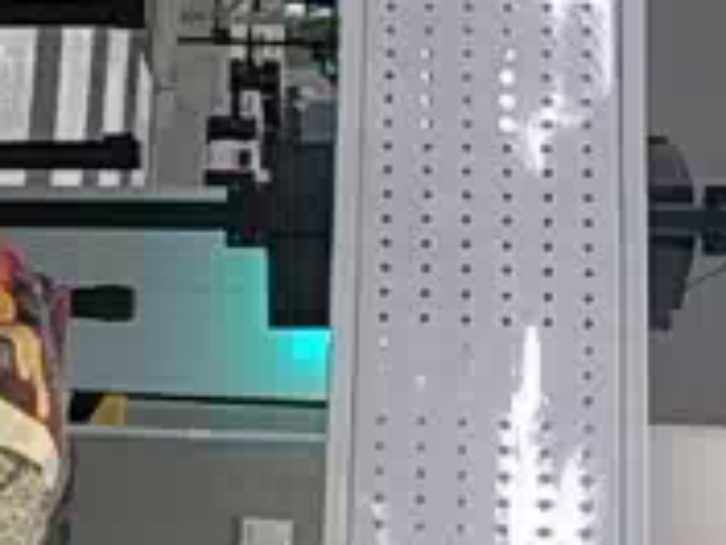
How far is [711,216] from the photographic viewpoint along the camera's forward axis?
5.184 feet

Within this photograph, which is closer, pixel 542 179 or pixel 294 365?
pixel 542 179

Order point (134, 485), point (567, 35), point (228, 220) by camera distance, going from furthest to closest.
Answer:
1. point (134, 485)
2. point (228, 220)
3. point (567, 35)

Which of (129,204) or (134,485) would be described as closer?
(129,204)

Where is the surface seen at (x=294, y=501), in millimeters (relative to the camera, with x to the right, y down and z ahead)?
(-168, 561, 2171)

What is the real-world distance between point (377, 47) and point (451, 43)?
0.159 feet

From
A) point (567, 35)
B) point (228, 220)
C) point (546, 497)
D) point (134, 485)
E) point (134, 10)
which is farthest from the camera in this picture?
point (134, 485)

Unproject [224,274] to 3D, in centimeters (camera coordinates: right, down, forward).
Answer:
(-36.2, 0.5, 231.9)

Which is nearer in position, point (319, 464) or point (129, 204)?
point (129, 204)

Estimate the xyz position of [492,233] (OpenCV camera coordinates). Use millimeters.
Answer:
(78, -23, 600)

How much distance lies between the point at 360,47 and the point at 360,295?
16.8 centimetres

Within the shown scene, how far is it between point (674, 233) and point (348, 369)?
115.9 cm

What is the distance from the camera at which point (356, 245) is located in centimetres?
58.9

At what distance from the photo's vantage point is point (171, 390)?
224.9 cm

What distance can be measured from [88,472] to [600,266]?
1831 millimetres

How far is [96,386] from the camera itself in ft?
7.346

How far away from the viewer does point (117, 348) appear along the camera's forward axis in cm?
226.2

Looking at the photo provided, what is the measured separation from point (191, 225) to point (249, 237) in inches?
4.05

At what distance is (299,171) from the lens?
5.303 ft

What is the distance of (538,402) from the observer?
1.886 feet

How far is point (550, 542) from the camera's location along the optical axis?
0.556m

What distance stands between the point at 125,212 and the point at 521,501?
114.0 centimetres

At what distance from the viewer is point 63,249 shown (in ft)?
7.568
